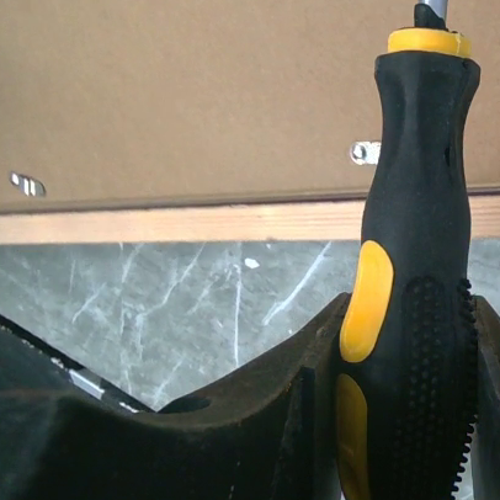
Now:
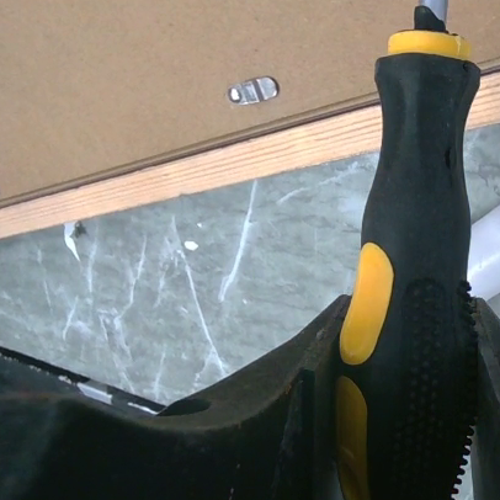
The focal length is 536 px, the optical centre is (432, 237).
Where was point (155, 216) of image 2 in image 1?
hidden
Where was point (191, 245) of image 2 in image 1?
[251, 263]
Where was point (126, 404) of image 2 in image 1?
[118, 403]
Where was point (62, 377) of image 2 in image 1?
[55, 359]
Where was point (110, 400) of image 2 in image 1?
[101, 395]
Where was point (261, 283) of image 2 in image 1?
hidden
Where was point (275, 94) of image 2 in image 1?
hidden
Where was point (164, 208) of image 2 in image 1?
hidden
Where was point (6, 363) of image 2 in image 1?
out of view
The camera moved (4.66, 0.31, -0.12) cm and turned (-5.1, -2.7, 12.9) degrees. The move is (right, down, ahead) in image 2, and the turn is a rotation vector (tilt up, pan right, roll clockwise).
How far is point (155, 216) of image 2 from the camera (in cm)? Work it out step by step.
In image 1: hidden, so can't triangulate
Depth by eye ≈ 26.2 cm
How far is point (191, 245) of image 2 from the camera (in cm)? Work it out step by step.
In image 1: (251, 263)
Lens distortion: small
Without the rotation = (251, 263) rotated by (5.1, 2.7, -12.9) degrees = (284, 252)
Shift in x = 284 - 191 = 93 px
Pixels from centre = 284 - 432 = -148 px
Depth = (focal length × move right - pixels from centre × move ahead) / shift = (536 × 4.66 - (-148) × (-0.12)) / 93 = (2497.76 - 17.76) / 93 = 2480 / 93 = 26.7 cm
